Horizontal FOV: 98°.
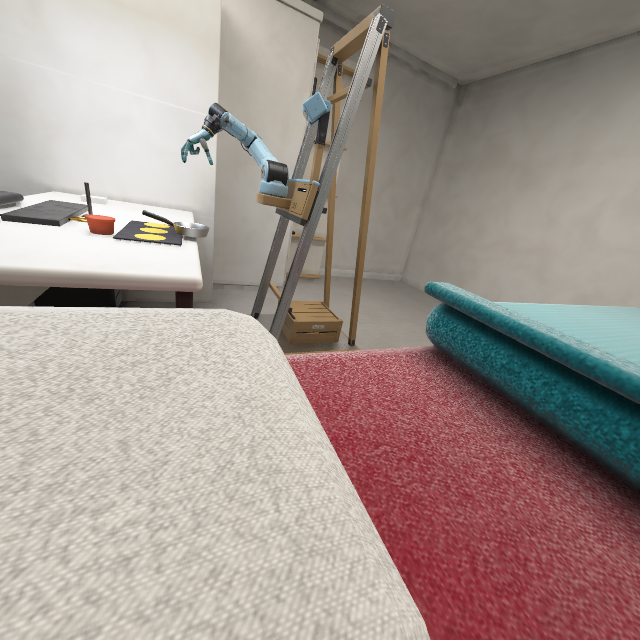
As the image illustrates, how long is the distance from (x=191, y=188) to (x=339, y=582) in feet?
7.646

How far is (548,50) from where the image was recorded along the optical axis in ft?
8.690

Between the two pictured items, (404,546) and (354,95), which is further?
(354,95)

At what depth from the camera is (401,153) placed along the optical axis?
3.731m

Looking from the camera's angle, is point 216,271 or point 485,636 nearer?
point 485,636

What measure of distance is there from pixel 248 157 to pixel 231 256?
2.990 ft

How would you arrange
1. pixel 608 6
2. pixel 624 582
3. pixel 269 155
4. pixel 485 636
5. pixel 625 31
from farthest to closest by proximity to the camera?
pixel 625 31 → pixel 608 6 → pixel 269 155 → pixel 624 582 → pixel 485 636

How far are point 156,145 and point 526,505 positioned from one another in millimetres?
2423

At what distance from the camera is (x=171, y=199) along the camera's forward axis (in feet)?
6.438

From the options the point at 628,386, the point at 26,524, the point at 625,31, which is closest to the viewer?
the point at 26,524

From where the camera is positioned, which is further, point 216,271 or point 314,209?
point 216,271

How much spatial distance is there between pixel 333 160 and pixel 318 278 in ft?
8.121

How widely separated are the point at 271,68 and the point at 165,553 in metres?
3.048

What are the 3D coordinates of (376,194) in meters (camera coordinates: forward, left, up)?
(3.853, -0.794, 1.763)

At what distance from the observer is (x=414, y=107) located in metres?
3.526

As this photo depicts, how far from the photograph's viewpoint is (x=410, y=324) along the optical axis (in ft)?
9.408

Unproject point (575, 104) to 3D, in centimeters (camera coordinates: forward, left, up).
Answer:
(257.6, -240.0, 202.4)

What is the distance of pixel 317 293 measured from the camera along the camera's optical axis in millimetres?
3211

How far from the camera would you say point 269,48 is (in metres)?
2.187

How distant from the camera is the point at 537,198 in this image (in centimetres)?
286.0

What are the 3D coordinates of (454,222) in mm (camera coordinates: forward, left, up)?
(3751, -1839, 1333)

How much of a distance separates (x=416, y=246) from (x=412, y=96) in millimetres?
1920

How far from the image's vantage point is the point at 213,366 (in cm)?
27.9
